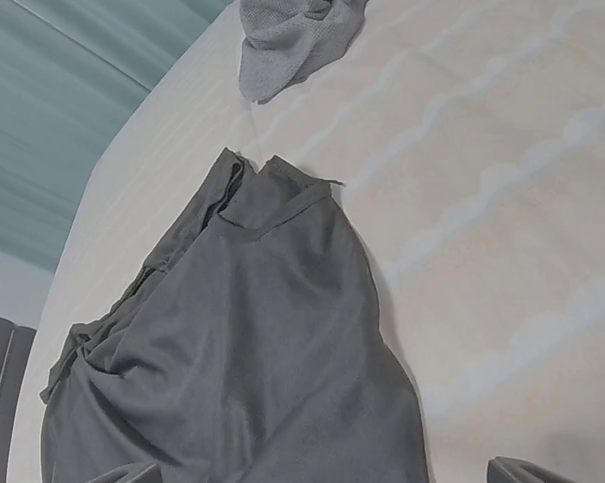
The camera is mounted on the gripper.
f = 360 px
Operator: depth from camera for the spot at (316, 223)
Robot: ~241mm
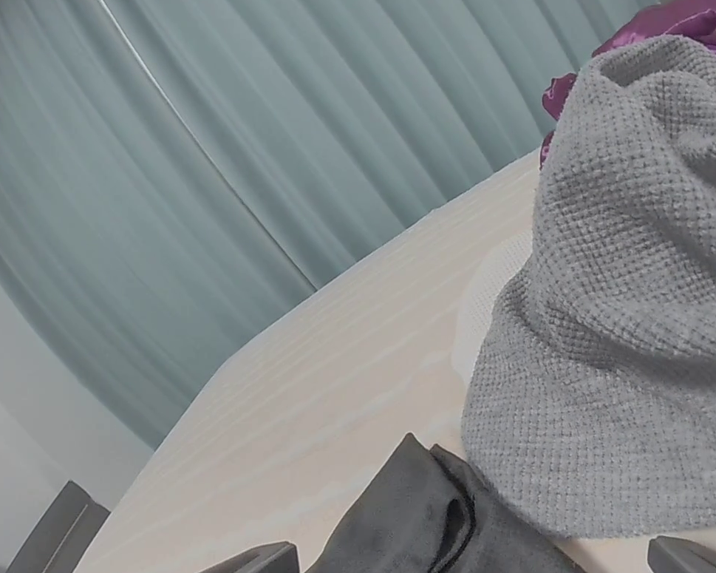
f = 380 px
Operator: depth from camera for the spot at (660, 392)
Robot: ~79mm
